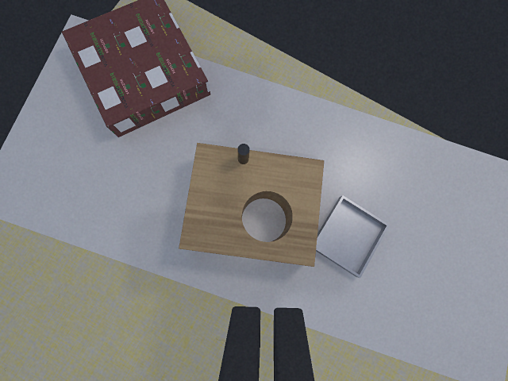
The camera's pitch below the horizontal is 79°.
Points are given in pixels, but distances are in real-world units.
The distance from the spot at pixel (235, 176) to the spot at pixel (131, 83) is 16.8cm.
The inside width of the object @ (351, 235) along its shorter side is 6.0cm.
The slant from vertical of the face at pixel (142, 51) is 90°.
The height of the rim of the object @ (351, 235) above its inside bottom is 1.0cm.
